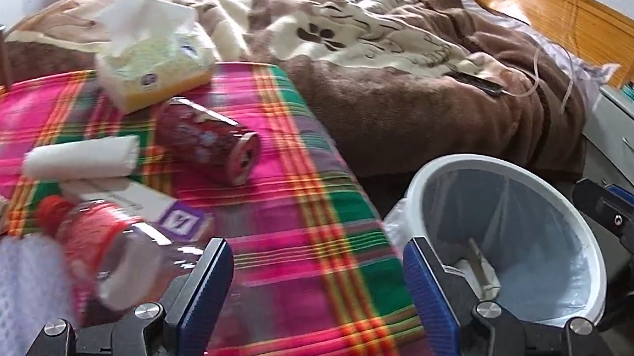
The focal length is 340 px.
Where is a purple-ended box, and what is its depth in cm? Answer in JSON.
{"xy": [171, 219], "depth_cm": 21.0}
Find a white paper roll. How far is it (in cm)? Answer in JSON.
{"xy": [80, 156], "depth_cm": 21.3}
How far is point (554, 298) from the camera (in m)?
0.285
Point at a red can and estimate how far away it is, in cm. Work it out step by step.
Location: (209, 139)
Opposite edges: (191, 167), (219, 113)
Size in pixels = √((219 − 191)² + (167 − 113)²) = 61 px
Physical size ≈ 4.9 cm
Depth = focal length × physical size / size in pixels = 340 × 4.9 / 61 = 27.3 cm
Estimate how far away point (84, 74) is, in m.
0.374
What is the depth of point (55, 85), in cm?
34.8
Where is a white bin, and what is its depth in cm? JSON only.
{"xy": [593, 249], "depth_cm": 27.2}
